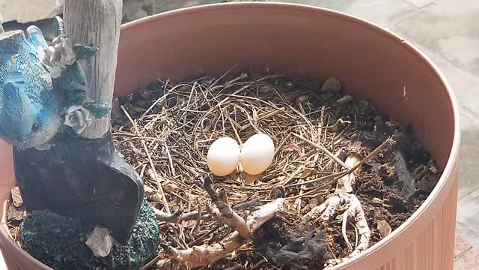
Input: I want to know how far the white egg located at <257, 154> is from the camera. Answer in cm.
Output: 66.1 centimetres
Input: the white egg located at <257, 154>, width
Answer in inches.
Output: 0.8 inches
